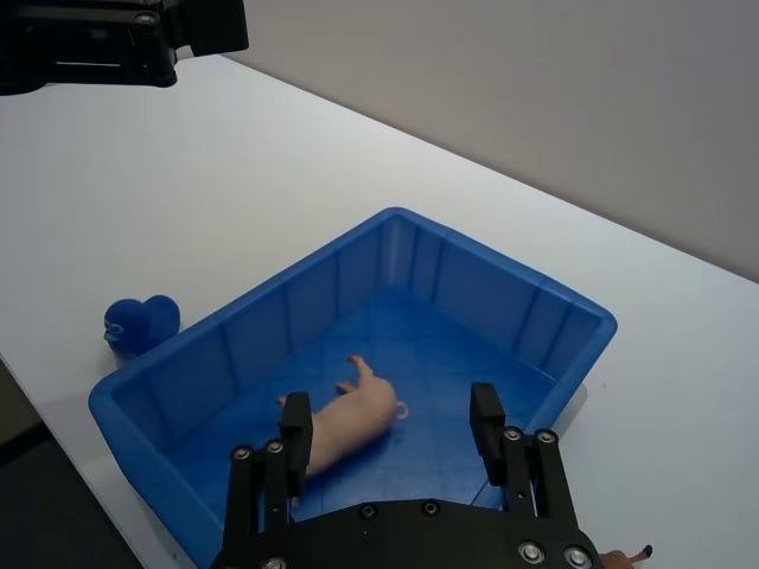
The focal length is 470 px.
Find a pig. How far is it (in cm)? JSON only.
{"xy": [354, 420], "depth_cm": 26.5}
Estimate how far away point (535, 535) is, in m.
0.104
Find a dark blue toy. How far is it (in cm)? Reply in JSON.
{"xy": [138, 326], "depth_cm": 30.8}
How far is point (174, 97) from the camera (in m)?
0.673
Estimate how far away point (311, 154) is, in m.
0.572
